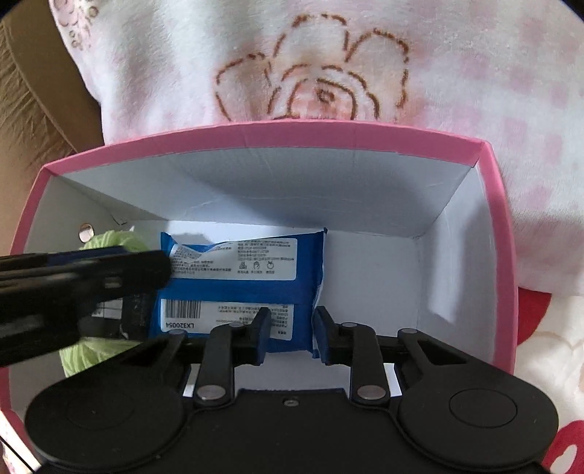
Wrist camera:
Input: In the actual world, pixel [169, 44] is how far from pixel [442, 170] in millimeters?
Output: 149
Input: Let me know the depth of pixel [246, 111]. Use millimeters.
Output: 119
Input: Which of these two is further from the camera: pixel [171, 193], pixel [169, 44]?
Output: pixel [171, 193]
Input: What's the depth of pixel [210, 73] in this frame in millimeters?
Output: 107
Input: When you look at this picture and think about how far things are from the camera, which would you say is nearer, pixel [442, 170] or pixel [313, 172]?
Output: pixel [442, 170]
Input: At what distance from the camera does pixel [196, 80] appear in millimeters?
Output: 113
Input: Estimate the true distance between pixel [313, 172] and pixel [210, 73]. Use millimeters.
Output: 72
